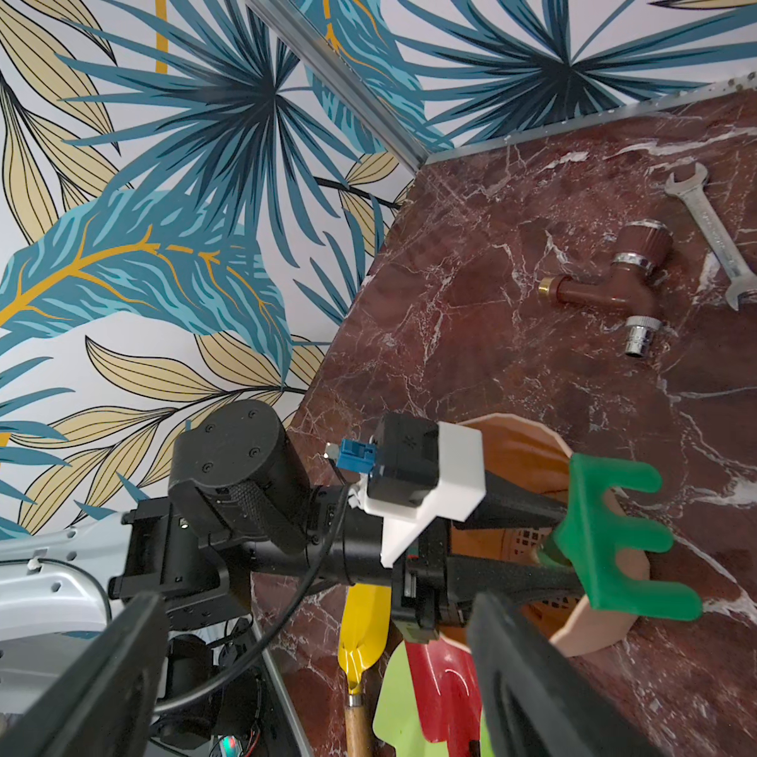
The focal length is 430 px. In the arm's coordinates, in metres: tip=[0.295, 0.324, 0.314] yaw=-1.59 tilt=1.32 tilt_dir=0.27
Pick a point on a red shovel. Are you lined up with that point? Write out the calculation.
Red shovel: pixel (442, 666)
Where the gripper would land if lowered straight down: (705, 719)
Error right in the picture ≈ -0.171 m
Error up in the picture ≈ 0.042 m
Picture right, in the arm's axes = (cos(yaw), sin(yaw)) = (cos(-1.59), sin(-1.59)) = (-0.019, -1.000)
Picture up, in the arm's axes = (-sin(yaw), cos(yaw)) = (1.000, -0.019)
Move = error right · picture right + error up · picture up = -0.171 · (-0.019, -1.000) + 0.042 · (1.000, -0.019) = (0.045, 0.170) m
New position = tip + move = (0.295, 0.324) + (0.045, 0.170) = (0.340, 0.494) m
Length of the move = √(0.045² + 0.170²) = 0.176 m
Lined up (within 0.02 m)? 0.176 ≥ 0.02, so no
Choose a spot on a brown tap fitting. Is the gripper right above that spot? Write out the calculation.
Brown tap fitting: pixel (623, 293)
Where the gripper would land if lowered straight down: (705, 719)
Error right in the picture ≈ 0.082 m, ignoring height (the point only appears left of the landing spot because of the viewpoint)
Error up in the picture ≈ 0.262 m
Picture right, in the arm's axes = (cos(yaw), sin(yaw)) = (cos(-1.59), sin(-1.59)) = (-0.019, -1.000)
Picture up, in the arm's axes = (-sin(yaw), cos(yaw)) = (1.000, -0.019)
Move = error right · picture right + error up · picture up = 0.082 · (-0.019, -1.000) + 0.262 · (1.000, -0.019) = (0.260, -0.087) m
New position = tip + move = (0.295, 0.324) + (0.260, -0.087) = (0.555, 0.237) m
Length of the move = √(0.260² + (-0.087)²) = 0.274 m
Lined up (within 0.02 m)? 0.274 ≥ 0.02, so no
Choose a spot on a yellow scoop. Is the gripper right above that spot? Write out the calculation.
Yellow scoop: pixel (366, 610)
Where the gripper would land if lowered straight down: (705, 719)
Error right in the picture ≈ -0.243 m
Error up in the picture ≈ 0.093 m
Picture right, in the arm's axes = (cos(yaw), sin(yaw)) = (cos(-1.59), sin(-1.59)) = (-0.019, -1.000)
Picture up, in the arm's axes = (-sin(yaw), cos(yaw)) = (1.000, -0.019)
Move = error right · picture right + error up · picture up = -0.243 · (-0.019, -1.000) + 0.093 · (1.000, -0.019) = (0.098, 0.241) m
New position = tip + move = (0.295, 0.324) + (0.098, 0.241) = (0.393, 0.565) m
Length of the move = √(0.098² + 0.241²) = 0.260 m
Lined up (within 0.02 m)? 0.260 ≥ 0.02, so no
